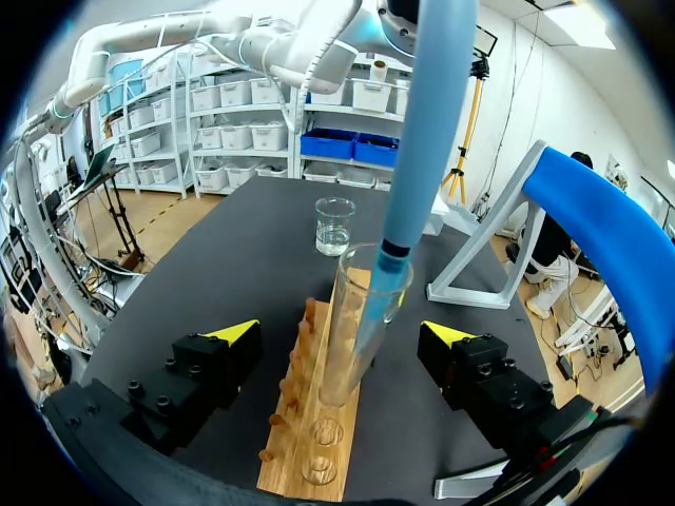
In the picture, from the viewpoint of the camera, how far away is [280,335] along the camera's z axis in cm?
25.1

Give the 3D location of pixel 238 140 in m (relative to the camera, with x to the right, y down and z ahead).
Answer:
(-0.918, -0.941, 1.675)

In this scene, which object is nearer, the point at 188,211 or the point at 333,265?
the point at 333,265

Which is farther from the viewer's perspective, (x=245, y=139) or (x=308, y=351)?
(x=245, y=139)

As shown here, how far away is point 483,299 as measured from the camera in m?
0.306

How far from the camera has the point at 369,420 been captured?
176mm

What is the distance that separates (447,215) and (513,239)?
2429 millimetres

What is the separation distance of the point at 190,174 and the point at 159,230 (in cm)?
93.0

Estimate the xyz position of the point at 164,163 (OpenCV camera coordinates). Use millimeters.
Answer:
(-2335, -1080, 2077)

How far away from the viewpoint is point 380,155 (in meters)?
1.560

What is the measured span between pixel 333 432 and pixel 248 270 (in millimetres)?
280

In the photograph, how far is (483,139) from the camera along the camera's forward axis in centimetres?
178.0

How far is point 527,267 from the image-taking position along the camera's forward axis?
1.094m

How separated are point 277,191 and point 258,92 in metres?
1.487

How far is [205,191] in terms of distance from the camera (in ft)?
6.640

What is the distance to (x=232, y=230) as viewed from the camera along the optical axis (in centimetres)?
41.3

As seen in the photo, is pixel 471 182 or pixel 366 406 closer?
pixel 366 406
